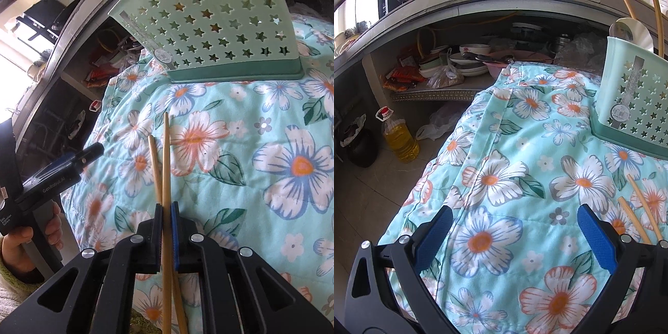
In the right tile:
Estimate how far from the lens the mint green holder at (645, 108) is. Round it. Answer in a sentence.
The mint green holder at (645, 108) is at a depth of 12 centimetres.
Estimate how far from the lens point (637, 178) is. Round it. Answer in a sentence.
Point (637, 178) is at a depth of 14 centimetres.
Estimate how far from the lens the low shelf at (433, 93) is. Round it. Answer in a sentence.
The low shelf at (433, 93) is at a depth of 60 centimetres.
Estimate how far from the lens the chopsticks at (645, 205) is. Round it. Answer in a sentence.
The chopsticks at (645, 205) is at a depth of 12 centimetres.
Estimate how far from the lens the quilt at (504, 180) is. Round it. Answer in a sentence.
The quilt at (504, 180) is at a depth of 16 centimetres.
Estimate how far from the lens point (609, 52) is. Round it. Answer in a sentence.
Point (609, 52) is at a depth of 12 centimetres.
